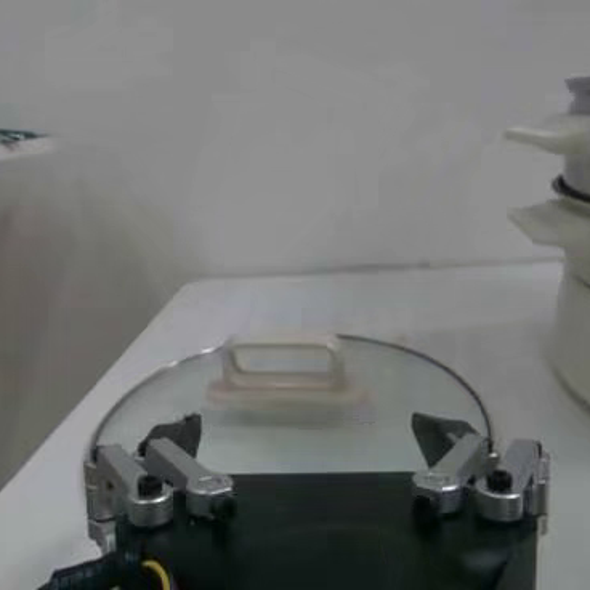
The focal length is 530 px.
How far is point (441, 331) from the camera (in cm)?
51.7
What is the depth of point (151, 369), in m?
0.492
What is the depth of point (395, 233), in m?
0.696
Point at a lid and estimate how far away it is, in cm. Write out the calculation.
Pixel: (270, 411)
Endpoints: (114, 407), (479, 401)
Size in pixels = √((479 - 114)² + (407 - 401)²) = 365 px
Actual size ≈ 28.7 cm
Distance from the camera = focal length × actual size / size in pixels = 530 × 28.7 / 365 = 41.7 cm
